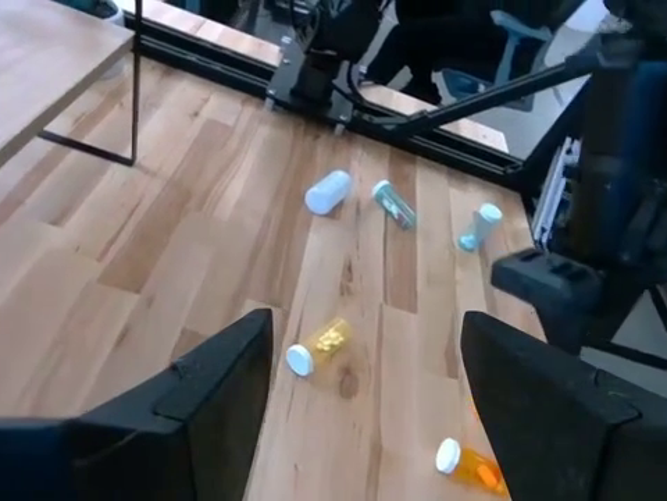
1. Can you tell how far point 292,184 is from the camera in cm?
55.2cm from the camera.
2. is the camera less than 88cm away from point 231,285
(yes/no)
Yes.
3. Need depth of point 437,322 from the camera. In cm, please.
I'd estimate 47.7cm.
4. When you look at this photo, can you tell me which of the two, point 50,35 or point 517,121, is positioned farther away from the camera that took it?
That would be point 517,121.
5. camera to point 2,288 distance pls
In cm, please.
It's 35.3cm away.
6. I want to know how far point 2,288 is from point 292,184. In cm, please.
About 31.1cm apart.
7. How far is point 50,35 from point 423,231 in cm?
Roughly 42.5cm in a straight line.
